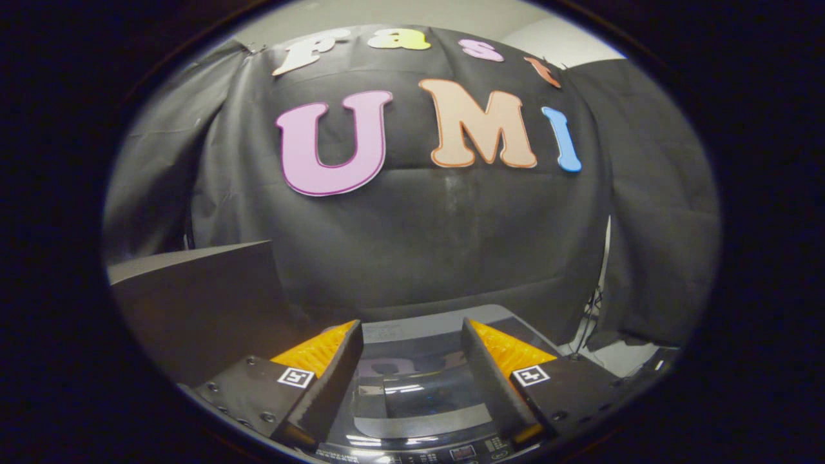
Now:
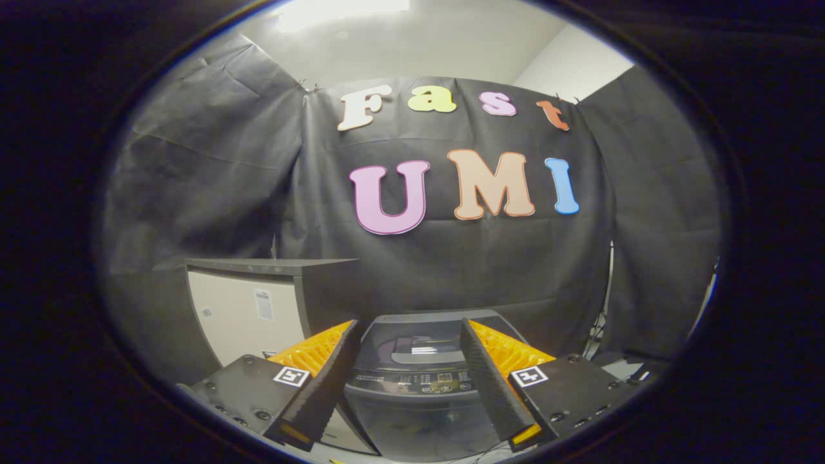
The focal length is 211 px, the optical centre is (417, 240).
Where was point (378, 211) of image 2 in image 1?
[313, 162]
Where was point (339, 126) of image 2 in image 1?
[275, 72]
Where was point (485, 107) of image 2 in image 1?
[465, 50]
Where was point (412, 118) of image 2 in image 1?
[371, 53]
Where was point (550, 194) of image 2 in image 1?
[551, 147]
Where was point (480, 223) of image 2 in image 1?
[468, 174]
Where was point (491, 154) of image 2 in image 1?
[478, 91]
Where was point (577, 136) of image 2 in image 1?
[569, 96]
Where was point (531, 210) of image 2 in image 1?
[533, 161]
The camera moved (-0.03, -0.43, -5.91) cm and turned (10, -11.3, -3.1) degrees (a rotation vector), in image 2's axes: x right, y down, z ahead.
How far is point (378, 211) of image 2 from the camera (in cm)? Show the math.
In image 1: (313, 162)
Lens distortion: too large to triangulate
Depth by eye ≈ 16.8 cm
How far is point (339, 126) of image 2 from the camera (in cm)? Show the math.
In image 1: (275, 72)
Lens distortion: too large to triangulate
Depth by eye ≈ 18.3 cm
